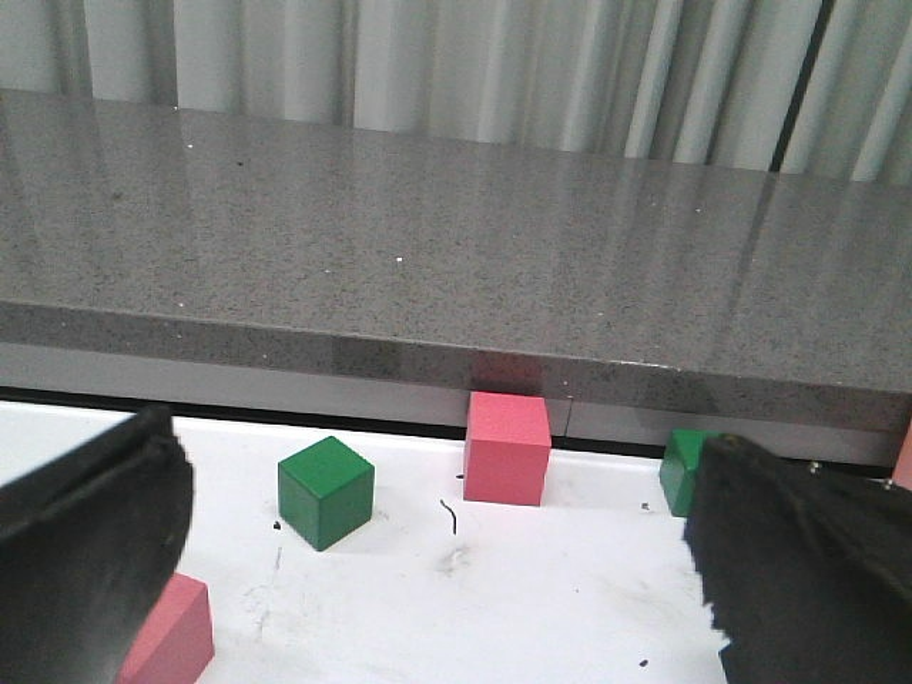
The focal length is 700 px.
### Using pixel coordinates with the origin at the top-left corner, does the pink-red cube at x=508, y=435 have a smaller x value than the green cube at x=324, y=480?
No

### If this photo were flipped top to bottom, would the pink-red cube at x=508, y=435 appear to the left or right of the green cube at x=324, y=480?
Right

